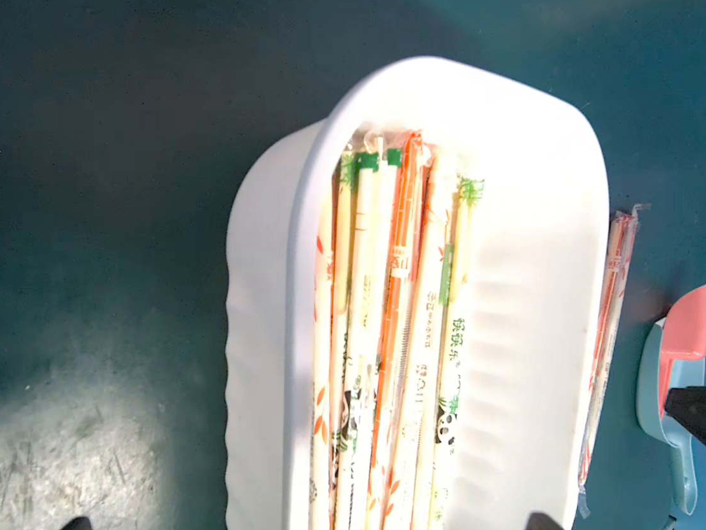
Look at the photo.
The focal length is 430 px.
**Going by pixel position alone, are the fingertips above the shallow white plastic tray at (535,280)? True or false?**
False.

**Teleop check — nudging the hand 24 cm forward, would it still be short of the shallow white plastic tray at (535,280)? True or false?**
False

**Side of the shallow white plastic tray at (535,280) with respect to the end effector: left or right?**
My answer: right.

